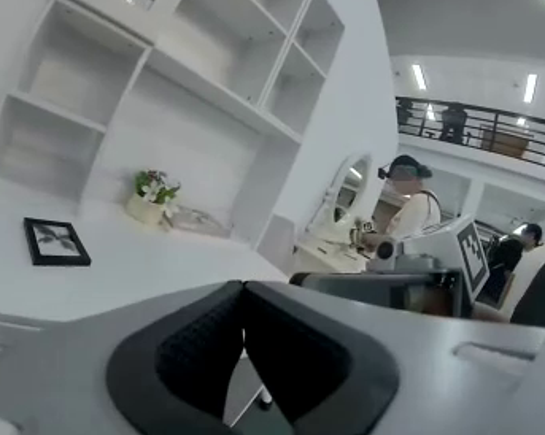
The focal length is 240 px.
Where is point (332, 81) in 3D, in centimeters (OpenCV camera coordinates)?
(41.1, -85.7, 137.1)

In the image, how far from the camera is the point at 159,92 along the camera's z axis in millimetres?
743

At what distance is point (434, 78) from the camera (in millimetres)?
4239

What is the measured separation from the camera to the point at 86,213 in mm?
585

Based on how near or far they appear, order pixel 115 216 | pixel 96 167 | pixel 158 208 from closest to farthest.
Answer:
pixel 96 167, pixel 115 216, pixel 158 208

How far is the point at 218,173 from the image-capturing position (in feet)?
3.499

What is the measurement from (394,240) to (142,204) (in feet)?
2.441

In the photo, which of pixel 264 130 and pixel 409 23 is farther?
pixel 409 23

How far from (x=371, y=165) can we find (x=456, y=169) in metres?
3.073

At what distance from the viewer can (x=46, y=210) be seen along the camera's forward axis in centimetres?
46.2

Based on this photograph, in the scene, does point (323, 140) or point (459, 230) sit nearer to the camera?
point (459, 230)

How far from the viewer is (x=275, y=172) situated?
1.070 meters

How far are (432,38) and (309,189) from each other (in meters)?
5.125

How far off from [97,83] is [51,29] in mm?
236

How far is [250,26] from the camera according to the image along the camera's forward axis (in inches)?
29.16

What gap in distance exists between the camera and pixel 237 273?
76.4 centimetres

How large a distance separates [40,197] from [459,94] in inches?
250.83

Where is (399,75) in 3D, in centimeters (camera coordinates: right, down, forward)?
(305.0, -312.8, 463.8)

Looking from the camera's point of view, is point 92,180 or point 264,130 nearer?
point 92,180

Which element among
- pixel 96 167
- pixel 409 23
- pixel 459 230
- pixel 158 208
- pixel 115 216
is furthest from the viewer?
pixel 409 23

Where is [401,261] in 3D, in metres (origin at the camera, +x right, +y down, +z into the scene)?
(0.119, 0.043, 0.217)

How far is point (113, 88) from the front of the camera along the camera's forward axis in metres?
0.621

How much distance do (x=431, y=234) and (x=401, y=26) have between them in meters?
6.191
